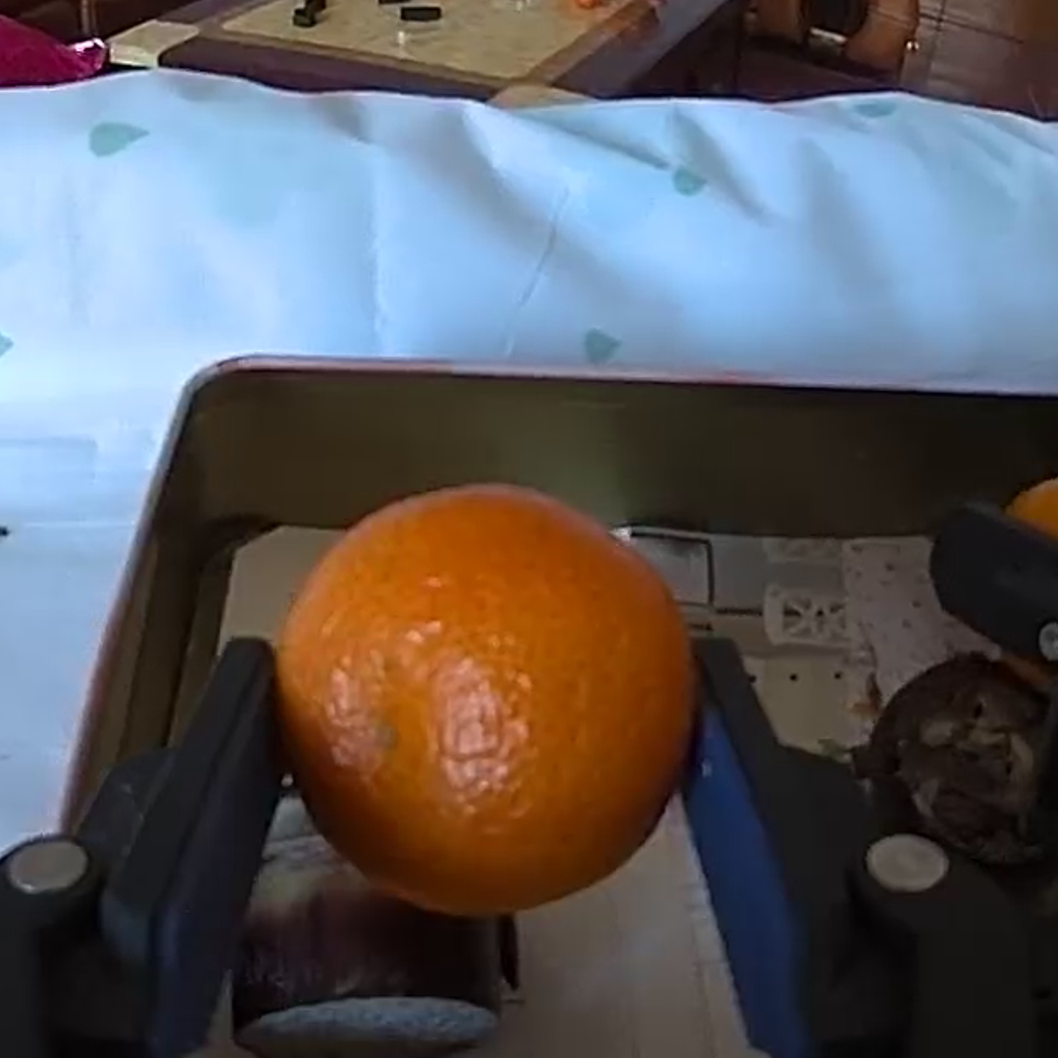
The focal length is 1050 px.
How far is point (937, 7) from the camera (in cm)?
371.8
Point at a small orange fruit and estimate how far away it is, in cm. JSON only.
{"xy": [483, 664], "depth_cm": 9.6}
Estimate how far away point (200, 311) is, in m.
0.231
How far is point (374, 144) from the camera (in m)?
0.246
